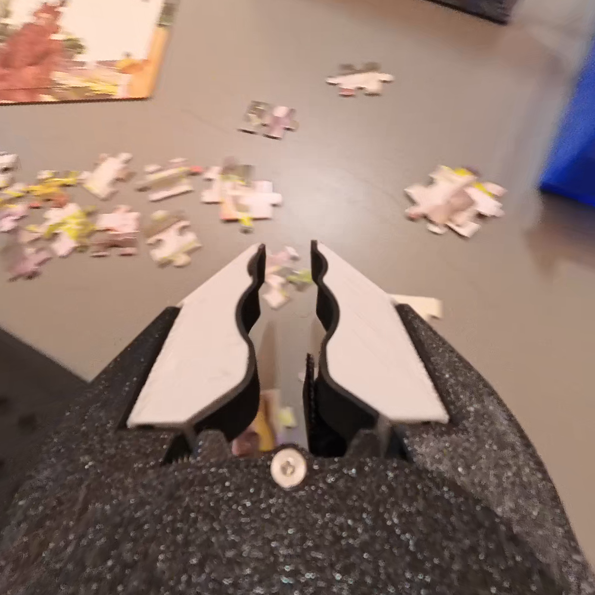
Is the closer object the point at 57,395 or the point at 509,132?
the point at 57,395

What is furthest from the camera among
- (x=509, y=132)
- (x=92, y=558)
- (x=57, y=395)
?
(x=509, y=132)

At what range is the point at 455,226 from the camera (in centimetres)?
19.5

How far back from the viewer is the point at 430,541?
1.83 inches

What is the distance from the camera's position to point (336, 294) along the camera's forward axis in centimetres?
9.9

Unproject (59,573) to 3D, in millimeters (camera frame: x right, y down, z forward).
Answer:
(-32, 37, 43)

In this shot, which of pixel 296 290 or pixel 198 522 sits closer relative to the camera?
pixel 198 522

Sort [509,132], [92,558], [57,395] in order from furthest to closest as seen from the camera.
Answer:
[509,132], [57,395], [92,558]

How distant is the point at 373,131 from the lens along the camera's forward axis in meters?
0.222

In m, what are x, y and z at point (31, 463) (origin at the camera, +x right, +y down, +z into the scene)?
(-0.137, 0.084, 0.159)

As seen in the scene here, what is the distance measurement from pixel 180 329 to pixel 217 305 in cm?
1.3

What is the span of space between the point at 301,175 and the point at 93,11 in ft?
0.978

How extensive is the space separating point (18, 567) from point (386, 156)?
9.68 inches

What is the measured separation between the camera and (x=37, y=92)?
0.256m

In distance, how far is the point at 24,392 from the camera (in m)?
0.170

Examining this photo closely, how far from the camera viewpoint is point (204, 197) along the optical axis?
0.710 ft

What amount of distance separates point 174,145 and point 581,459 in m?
0.324

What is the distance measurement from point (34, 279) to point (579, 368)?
347 millimetres

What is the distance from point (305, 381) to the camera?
17.9cm

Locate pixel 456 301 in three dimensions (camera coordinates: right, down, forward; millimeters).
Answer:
(97, 1, 185)

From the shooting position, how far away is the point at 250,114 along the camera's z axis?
0.233m

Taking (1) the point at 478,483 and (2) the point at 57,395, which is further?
(2) the point at 57,395

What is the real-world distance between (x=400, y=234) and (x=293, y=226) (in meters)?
0.072
